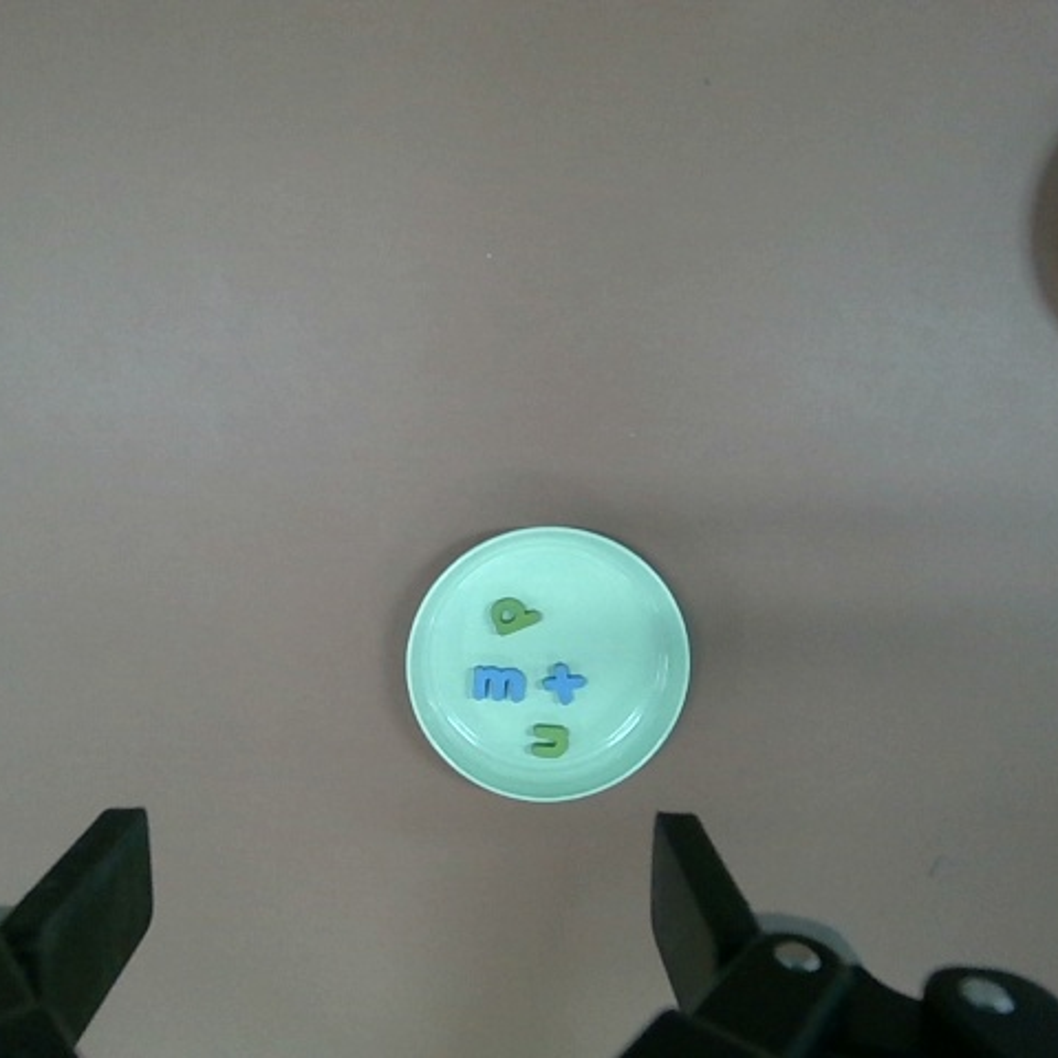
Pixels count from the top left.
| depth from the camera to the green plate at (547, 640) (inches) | 25 |
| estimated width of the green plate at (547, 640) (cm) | 20 |
